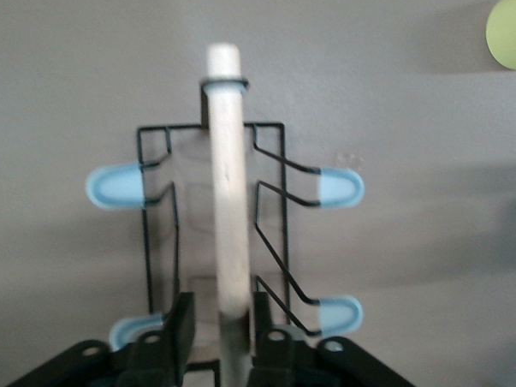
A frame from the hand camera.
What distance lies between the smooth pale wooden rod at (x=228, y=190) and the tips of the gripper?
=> 63 mm
